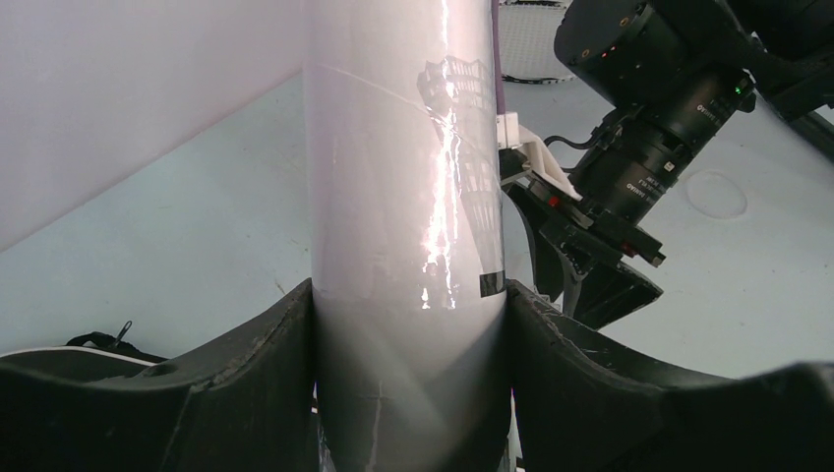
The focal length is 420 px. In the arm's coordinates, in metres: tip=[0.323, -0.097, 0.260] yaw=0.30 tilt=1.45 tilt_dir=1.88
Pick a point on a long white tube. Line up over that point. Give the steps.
Long white tube: at (397, 63)
Spot straight below the gripper: (414, 288)
Gap right in the picture ≈ 0.001 m
Gap up in the picture ≈ 0.029 m
Picture right, in the arm's axes = (cos(yaw), sin(yaw)) = (cos(0.30), sin(0.30)) = (0.955, 0.296)
Picture up, in the arm's axes = (-sin(yaw), cos(yaw)) = (-0.296, 0.955)
Move = gap right · picture right + gap up · picture up = 0.001 · (0.955, 0.296) + 0.029 · (-0.296, 0.955) = (-0.008, 0.028) m
Target = tip + move = (0.323, -0.097) + (-0.008, 0.028) = (0.315, -0.069) m
Distance to move = √((-0.008)² + 0.028²) = 0.029 m
Lined up before moving (within 0.02 m)? 0.029 ≥ 0.02, so no
